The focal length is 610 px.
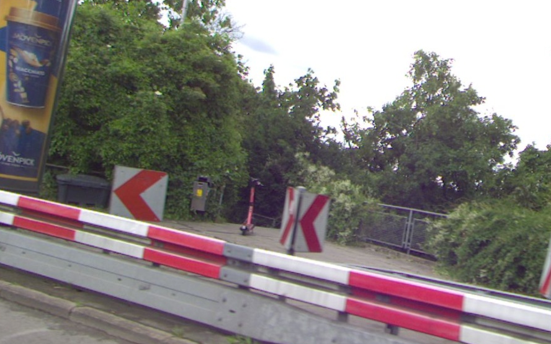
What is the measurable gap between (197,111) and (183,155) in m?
1.20

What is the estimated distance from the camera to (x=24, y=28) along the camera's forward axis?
396 inches

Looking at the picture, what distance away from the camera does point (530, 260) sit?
10.1 m

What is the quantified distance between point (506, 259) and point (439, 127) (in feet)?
45.8

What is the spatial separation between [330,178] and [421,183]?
7843mm

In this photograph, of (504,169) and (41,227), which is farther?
(504,169)

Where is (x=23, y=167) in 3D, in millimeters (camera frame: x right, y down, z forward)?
(-3798, -60, 10244)

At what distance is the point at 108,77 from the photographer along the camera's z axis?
15524 millimetres

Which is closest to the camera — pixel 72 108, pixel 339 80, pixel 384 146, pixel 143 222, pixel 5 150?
pixel 143 222

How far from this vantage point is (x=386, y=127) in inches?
1020

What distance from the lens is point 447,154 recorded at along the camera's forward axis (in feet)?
79.0

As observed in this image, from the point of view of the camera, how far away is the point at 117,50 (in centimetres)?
1562

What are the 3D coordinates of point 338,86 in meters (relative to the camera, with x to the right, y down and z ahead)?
(2.50, -3.23, 24.02)

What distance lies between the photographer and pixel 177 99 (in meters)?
16.4

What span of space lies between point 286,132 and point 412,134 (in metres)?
8.02

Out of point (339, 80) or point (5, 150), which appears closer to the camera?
point (5, 150)

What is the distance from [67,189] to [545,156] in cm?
2766

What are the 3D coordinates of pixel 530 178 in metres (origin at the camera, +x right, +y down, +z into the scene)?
(14.43, 0.35, 32.93)

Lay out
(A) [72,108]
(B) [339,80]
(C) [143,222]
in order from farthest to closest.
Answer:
(B) [339,80]
(A) [72,108]
(C) [143,222]

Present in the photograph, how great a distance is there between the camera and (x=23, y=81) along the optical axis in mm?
10101

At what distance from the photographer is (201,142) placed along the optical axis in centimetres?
1672

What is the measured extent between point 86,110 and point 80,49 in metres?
1.38

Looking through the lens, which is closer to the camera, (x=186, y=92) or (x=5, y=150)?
(x=5, y=150)
